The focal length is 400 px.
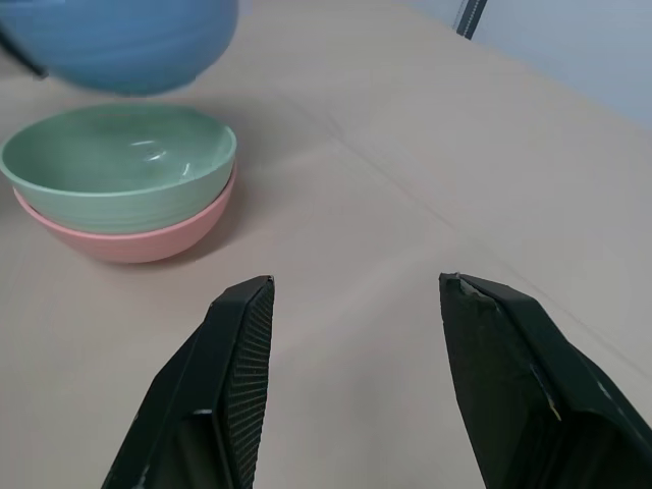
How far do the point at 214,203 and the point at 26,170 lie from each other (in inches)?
4.37

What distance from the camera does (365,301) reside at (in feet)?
0.893

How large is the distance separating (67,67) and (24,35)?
20mm

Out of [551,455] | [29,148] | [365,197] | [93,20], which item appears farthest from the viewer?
[365,197]

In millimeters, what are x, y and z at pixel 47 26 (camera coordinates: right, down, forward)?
(-122, -97, 177)

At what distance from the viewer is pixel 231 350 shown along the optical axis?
65mm

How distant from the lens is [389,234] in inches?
12.84

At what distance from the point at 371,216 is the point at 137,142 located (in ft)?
0.628

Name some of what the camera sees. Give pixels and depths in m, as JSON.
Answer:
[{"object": "pink bowl", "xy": [144, 242], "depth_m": 0.229}]

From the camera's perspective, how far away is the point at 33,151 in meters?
0.244

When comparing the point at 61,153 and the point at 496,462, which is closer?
the point at 496,462

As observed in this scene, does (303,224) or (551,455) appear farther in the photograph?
(303,224)

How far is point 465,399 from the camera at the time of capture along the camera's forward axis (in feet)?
0.276

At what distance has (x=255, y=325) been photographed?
77 mm

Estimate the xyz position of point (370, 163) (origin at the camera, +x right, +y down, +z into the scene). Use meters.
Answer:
(0.048, -0.078, 0.389)

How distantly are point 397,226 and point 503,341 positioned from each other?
27.1 centimetres

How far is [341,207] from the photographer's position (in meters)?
0.339

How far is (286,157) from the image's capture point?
377 millimetres
